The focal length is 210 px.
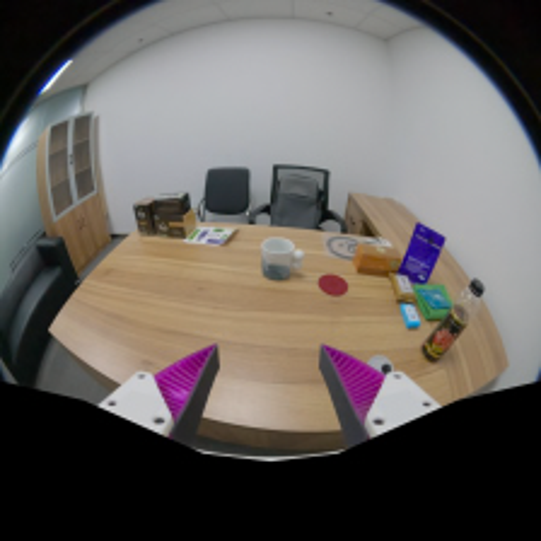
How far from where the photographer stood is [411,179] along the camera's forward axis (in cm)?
126.7

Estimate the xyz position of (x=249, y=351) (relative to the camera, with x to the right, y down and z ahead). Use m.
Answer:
(-0.046, 0.171, 0.415)

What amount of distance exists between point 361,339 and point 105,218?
2.981 meters

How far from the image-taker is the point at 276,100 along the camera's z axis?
4.500 feet

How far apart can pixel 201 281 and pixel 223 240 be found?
9.28 inches

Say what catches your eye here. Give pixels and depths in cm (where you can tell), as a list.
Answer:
- desk [170,315]: 47.6 cm
- cabinet [76,182]
- small red disc [332,286]: 59.1 cm
- white cup [283,252]
- dark cap [476,288]

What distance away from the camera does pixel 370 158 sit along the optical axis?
1.571 m

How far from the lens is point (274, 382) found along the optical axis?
1.180 feet

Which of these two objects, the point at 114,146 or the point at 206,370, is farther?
the point at 114,146

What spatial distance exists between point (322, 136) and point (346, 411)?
1943mm

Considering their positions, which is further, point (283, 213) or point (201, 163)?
point (201, 163)

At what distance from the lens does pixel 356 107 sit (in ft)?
4.300

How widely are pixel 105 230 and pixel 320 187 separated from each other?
262.2cm

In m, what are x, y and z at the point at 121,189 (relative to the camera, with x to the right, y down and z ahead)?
(-1.809, -0.962, 1.920)

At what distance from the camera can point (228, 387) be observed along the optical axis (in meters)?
0.345

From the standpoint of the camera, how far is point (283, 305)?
527 mm

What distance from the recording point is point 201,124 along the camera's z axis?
152.6 cm

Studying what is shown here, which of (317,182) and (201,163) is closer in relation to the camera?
(317,182)
